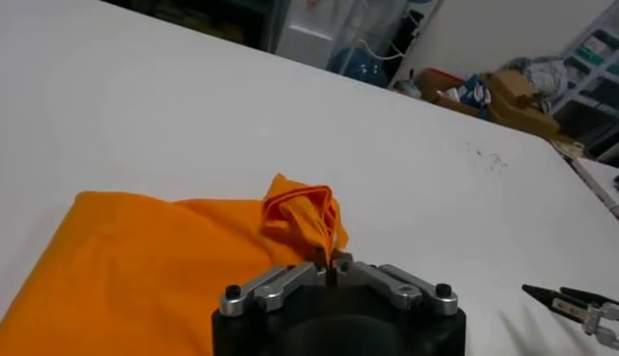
What depth would a depth sensor at the camera report for the surface at 590,147?
~2496 mm
Compare the depth of the surface at 351,36 and the pinched fabric at 301,215. Which is farther?
the surface at 351,36
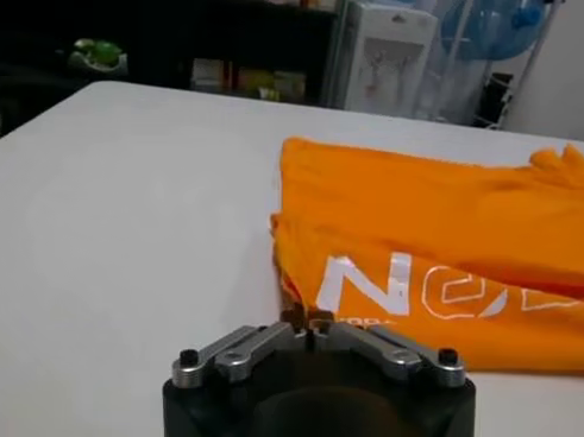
What depth would a depth sensor at the camera report for the lettering at 376,291?
~265 mm
Compare the depth of the surface at 519,398 and the surface at 326,274. Which is farther?
the surface at 326,274
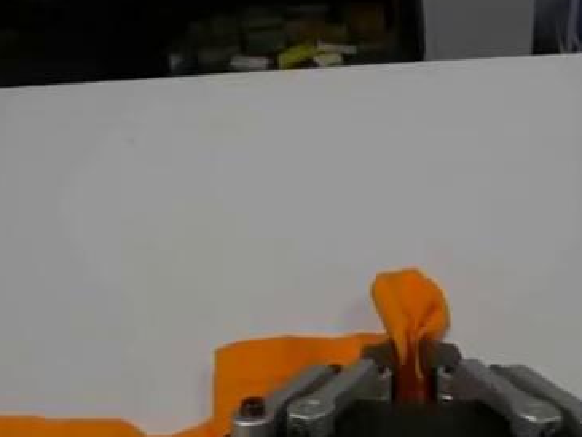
What depth would a depth sensor at the camera report for the surface at 193,35?
~1834 mm
Compare the depth of the surface at 117,114 and the surface at 445,168. Which is farther?
the surface at 117,114
